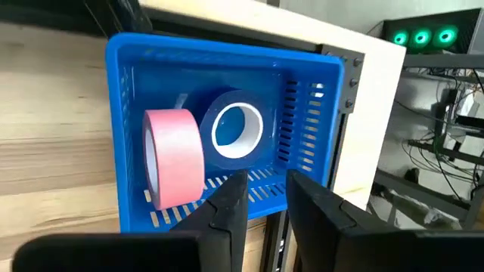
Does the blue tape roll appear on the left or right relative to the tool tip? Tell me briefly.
To reach the blue tape roll, the hand has to go left.
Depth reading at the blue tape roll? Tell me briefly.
The blue tape roll is at a depth of 21.1 cm.
